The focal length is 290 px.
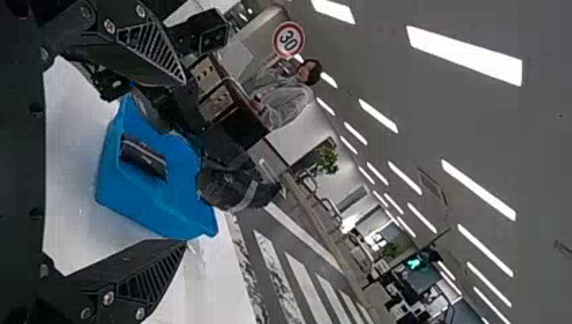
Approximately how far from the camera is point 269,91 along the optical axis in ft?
8.14

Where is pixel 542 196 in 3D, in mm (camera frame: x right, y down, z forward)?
(2647, 375, 3047)

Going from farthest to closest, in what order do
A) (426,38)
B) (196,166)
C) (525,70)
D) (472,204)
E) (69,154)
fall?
(472,204) → (426,38) → (525,70) → (196,166) → (69,154)

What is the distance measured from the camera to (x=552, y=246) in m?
3.52

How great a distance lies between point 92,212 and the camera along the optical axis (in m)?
0.44

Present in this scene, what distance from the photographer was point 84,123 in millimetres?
574

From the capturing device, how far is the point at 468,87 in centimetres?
294.6

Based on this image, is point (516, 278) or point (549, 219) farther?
point (516, 278)

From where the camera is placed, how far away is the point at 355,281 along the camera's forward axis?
6.56 metres

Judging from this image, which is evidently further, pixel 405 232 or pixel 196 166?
pixel 405 232

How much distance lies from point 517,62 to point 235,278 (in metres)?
2.49

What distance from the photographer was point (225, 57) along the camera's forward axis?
251.0 cm

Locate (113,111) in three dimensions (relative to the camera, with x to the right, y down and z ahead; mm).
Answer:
(-426, -119, 701)

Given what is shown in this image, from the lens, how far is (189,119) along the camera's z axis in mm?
313

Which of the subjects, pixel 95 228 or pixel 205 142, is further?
pixel 95 228

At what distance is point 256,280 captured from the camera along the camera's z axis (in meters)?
2.61

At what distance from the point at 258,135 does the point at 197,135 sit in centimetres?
183.0

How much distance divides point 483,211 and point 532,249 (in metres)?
0.78

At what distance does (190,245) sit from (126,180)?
8.68 inches

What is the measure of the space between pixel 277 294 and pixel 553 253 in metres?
3.48

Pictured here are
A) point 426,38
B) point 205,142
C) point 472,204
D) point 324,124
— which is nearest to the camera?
point 205,142

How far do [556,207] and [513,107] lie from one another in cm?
126.3

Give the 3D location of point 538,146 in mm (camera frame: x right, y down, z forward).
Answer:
(2251, -129, 2632)
